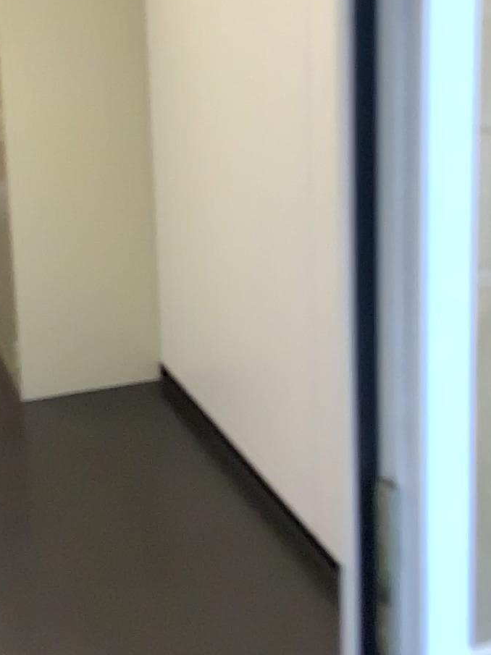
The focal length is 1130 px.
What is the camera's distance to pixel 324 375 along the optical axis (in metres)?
2.81

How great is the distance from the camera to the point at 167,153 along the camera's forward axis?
3.80 m

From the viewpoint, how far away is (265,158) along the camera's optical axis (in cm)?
293

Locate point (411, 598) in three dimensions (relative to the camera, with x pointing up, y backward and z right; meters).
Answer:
(-0.19, -0.84, 0.12)

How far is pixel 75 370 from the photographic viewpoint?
4019 millimetres

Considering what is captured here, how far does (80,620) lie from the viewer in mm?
2680

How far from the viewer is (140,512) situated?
318 centimetres

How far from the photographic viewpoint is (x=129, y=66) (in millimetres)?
3799

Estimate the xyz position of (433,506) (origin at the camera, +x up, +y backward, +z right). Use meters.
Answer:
(-0.12, -0.80, 0.13)

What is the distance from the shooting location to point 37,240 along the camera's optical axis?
382 centimetres

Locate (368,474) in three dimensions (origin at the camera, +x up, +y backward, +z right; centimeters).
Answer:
(-10, -84, 9)

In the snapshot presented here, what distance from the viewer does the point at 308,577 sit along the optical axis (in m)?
2.88
